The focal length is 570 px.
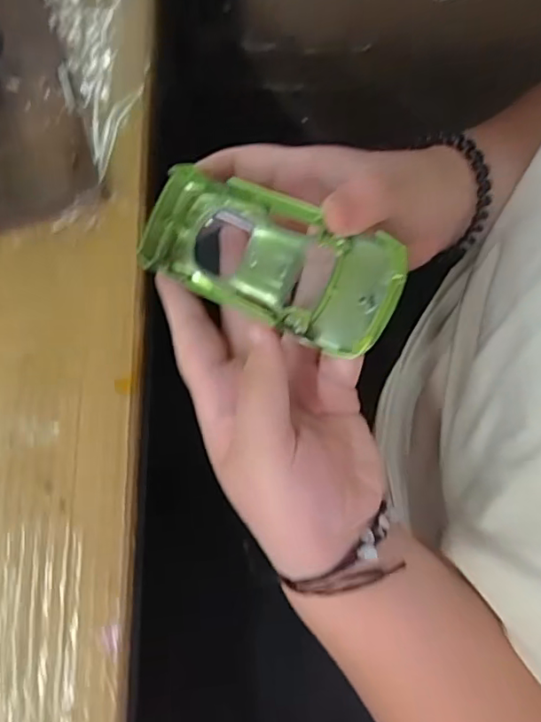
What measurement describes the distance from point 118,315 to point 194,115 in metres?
0.26

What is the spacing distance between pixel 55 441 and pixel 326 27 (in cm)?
34.7

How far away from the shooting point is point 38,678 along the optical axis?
254 millimetres

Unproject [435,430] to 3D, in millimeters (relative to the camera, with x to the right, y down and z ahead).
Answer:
(107, 45, 371)

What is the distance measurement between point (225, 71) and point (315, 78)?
0.238 ft

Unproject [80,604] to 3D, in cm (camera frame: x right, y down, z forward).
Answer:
(-8.7, 11.1, 26.0)

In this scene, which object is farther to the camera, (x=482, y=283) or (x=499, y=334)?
(x=482, y=283)

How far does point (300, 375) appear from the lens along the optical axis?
26.5 cm

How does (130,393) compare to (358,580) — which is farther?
(130,393)

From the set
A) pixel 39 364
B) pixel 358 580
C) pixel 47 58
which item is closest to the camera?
pixel 358 580

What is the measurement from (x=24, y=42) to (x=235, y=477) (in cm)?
26.9

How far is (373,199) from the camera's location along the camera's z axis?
0.24m

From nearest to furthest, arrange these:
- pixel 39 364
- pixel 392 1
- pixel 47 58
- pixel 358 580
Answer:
pixel 358 580 → pixel 39 364 → pixel 47 58 → pixel 392 1

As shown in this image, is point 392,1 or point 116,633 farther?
point 392,1

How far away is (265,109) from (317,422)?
1.110 ft

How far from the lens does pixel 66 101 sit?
310 mm

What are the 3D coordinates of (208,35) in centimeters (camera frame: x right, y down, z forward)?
(-4.7, -24.8, 43.5)

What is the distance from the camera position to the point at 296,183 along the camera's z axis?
28.5 cm

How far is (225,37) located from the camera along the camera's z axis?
440mm

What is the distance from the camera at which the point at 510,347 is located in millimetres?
295

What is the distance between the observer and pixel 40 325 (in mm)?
292

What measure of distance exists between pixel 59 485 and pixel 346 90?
382 mm

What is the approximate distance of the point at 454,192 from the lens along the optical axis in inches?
11.15
